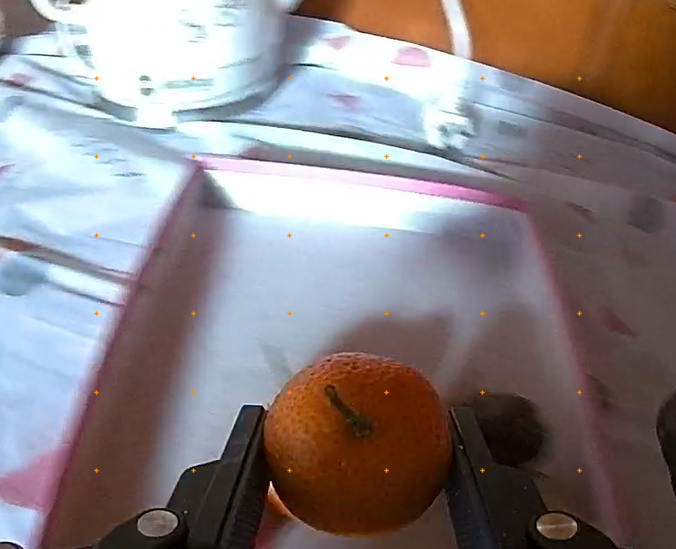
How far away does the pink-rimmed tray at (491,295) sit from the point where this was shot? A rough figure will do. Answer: The pink-rimmed tray at (491,295) is at a depth of 275 mm.
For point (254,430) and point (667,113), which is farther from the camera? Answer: In this photo, of point (254,430) and point (667,113), the more distant one is point (667,113).
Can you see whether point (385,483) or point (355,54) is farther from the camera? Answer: Of point (385,483) and point (355,54), the one with the larger depth is point (355,54).
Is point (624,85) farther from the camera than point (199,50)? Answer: yes
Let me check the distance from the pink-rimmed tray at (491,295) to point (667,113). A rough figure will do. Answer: Taking depth into account, the pink-rimmed tray at (491,295) and point (667,113) are 348 mm apart.
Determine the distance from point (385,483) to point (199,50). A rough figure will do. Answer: distance from point (385,483) to point (199,50) is roughly 332 mm
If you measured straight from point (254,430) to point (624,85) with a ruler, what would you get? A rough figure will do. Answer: The straight-line distance between point (254,430) and point (624,85) is 497 mm.
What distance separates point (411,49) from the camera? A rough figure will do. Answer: In camera coordinates, point (411,49) has a depth of 446 mm.
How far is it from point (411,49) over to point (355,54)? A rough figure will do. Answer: Taking depth into account, point (411,49) and point (355,54) are 50 mm apart.
